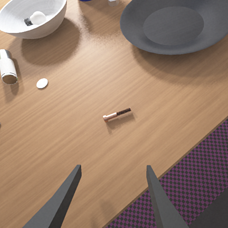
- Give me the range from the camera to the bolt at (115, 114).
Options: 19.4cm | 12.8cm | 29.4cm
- 19.4cm
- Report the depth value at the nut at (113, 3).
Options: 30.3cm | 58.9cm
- 30.3cm
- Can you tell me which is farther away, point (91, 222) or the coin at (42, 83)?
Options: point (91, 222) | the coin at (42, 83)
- the coin at (42, 83)
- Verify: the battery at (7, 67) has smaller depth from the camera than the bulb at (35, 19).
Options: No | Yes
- Yes
